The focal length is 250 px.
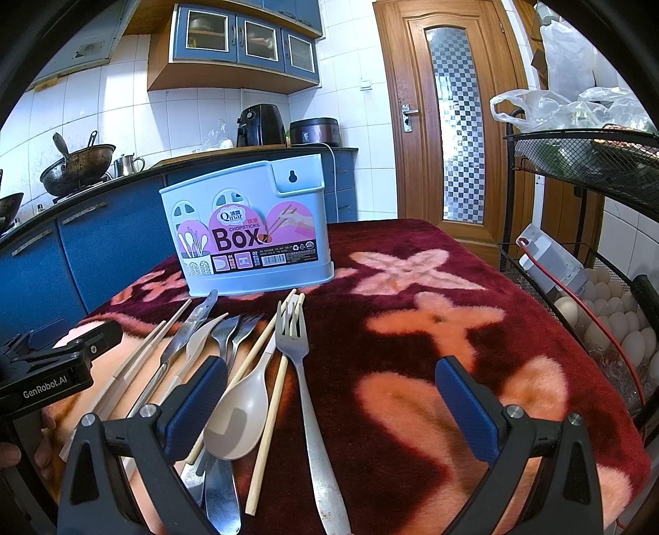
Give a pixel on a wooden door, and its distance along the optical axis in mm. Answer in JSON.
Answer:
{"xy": [445, 123], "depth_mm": 1116}

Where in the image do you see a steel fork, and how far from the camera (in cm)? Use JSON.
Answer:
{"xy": [302, 378], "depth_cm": 14.0}

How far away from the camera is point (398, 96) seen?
3.797ft

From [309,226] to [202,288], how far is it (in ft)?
0.504

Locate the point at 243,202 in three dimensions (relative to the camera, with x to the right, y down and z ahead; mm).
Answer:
(-88, -85, 237)

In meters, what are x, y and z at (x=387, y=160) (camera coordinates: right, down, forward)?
(0.360, -0.791, 1.434)

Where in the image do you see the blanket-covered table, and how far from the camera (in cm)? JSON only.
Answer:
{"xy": [433, 321], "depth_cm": 17.9}

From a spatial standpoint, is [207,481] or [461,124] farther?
[461,124]

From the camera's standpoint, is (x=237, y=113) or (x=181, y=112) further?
(x=237, y=113)

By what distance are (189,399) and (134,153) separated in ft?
4.102

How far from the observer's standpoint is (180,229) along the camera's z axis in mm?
250

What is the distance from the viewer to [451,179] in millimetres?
1264

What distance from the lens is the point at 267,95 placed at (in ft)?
4.519

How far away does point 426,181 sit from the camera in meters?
1.338

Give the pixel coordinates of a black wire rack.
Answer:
(590,262)

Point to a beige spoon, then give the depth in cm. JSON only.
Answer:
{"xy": [239, 416], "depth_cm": 11.3}

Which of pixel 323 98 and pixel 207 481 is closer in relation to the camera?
pixel 207 481

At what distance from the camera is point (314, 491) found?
8.0 centimetres

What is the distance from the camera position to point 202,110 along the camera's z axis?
1036 mm

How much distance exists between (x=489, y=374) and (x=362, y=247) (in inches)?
11.07

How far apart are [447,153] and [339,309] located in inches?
56.15

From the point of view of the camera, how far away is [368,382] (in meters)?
0.137
